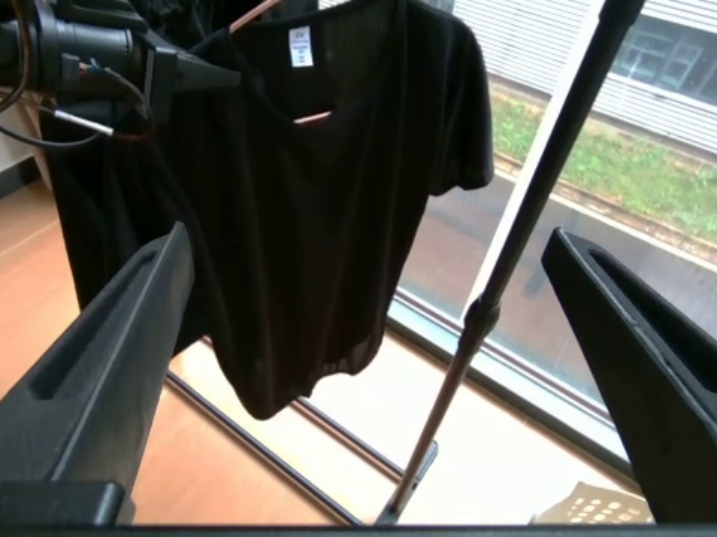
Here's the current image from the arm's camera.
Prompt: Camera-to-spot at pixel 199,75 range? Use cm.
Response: about 31.4 cm

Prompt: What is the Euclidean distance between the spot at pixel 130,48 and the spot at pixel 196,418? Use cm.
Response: about 109.2 cm

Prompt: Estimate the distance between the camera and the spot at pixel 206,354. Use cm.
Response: about 131.6 cm

